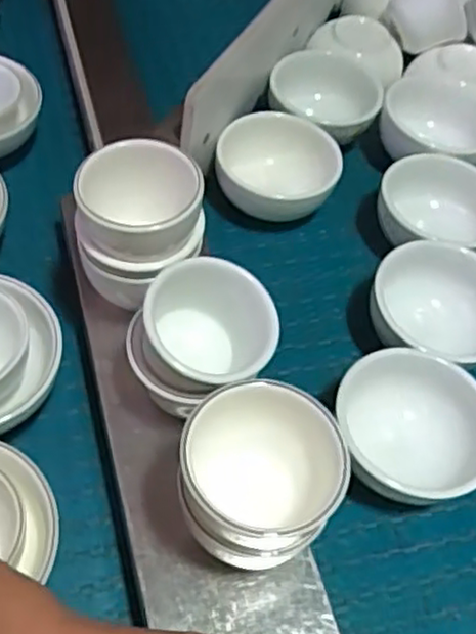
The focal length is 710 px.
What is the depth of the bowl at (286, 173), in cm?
59.7
